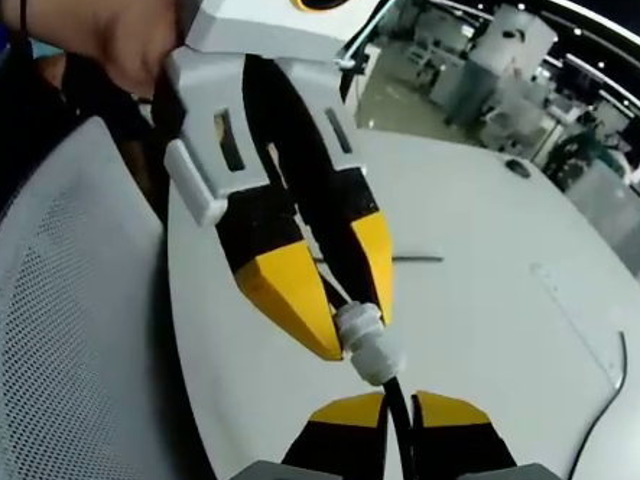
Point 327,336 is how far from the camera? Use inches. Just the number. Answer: 4.2
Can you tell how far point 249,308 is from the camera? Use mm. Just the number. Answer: 306
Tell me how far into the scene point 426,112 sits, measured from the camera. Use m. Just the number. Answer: 3.397
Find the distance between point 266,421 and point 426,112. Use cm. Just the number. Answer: 385.9
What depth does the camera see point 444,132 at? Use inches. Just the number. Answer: 119.9
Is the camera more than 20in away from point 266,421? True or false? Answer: false
